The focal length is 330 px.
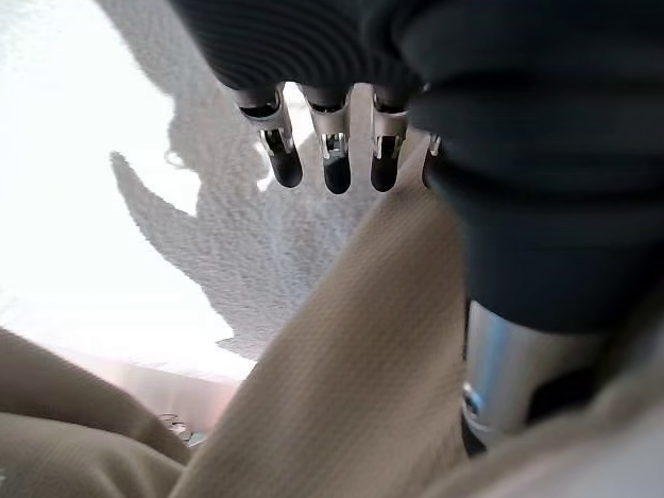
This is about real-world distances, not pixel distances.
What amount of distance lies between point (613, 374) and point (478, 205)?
0.05 meters

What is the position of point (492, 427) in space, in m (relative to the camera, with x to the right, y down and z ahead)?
(0.042, 0.047, 0.084)

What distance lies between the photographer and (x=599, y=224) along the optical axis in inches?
2.18

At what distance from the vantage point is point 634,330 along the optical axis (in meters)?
0.07

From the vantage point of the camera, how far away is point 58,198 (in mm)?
361

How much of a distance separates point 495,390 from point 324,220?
0.26 metres

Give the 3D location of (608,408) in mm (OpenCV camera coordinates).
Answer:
(59, 34, 68)

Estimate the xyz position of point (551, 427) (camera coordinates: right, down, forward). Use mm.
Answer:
(50, 41, 72)

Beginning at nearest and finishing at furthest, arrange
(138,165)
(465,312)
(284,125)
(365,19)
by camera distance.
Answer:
1. (365,19)
2. (465,312)
3. (284,125)
4. (138,165)

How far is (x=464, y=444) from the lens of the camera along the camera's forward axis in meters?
0.10

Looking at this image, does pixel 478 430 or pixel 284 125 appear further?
pixel 284 125

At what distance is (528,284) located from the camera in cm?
6.7

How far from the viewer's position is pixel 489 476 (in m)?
0.08

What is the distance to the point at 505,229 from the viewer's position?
0.208ft

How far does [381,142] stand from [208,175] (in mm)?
226

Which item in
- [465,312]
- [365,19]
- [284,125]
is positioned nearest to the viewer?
[365,19]

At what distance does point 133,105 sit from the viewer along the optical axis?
0.32 meters

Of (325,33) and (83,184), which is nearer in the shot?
(325,33)

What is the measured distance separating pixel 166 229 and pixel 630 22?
37.9 centimetres

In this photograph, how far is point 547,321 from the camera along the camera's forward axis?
6.9 centimetres

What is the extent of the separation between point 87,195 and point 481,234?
406 mm

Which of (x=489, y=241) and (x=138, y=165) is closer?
(x=489, y=241)
